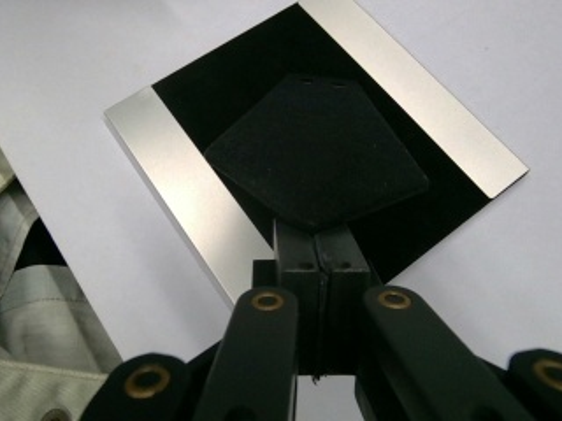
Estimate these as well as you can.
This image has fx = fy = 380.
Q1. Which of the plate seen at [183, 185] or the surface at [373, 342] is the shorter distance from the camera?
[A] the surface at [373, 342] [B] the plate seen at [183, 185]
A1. [A]

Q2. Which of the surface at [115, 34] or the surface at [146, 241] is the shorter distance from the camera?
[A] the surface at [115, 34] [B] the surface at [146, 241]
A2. [B]

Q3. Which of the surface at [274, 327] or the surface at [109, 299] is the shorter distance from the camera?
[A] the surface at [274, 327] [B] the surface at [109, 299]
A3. [A]

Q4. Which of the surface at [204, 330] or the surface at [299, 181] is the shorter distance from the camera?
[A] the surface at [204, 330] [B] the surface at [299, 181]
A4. [B]

